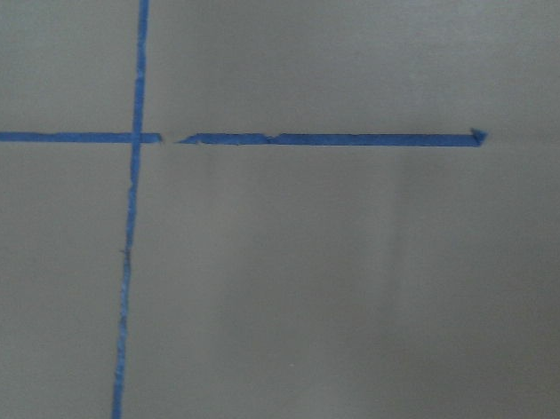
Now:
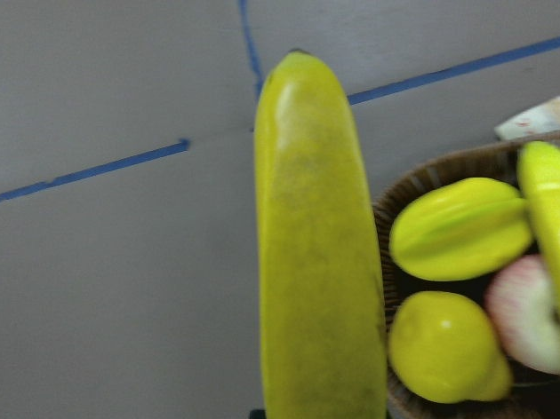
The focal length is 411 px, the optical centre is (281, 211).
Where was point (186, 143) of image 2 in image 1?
[477, 136]
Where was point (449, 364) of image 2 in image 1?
out of view
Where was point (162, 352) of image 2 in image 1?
[392, 386]
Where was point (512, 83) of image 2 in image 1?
out of view
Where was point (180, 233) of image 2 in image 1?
[445, 251]
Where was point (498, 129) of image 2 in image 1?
out of view
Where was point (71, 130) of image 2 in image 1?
[309, 75]
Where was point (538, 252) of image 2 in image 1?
out of view
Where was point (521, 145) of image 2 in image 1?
out of view
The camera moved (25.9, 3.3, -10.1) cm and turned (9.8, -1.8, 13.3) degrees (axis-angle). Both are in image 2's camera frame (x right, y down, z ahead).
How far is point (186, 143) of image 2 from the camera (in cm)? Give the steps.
Match in image 1: (477, 136)
Lens distortion: small
Corrected for the turn = (477, 136) rotated by (-9.8, 1.8, -13.3) degrees = (473, 162)
Disparity in x = 473 − 186 = 287 px
Pixels from centre = 473 − 281 = 192 px
Depth = (focal length × move right − pixels from centre × move ahead) / disparity = (411 × 25.9 − 192 × (-10.1)) / 287 = (10644.9 − (-1939.2)) / 287 = 12584.1 / 287 = 43.8 cm
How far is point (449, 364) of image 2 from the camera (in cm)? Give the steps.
Match in image 1: out of view, so can't triangulate
Depth by eye ≈ 27.8 cm
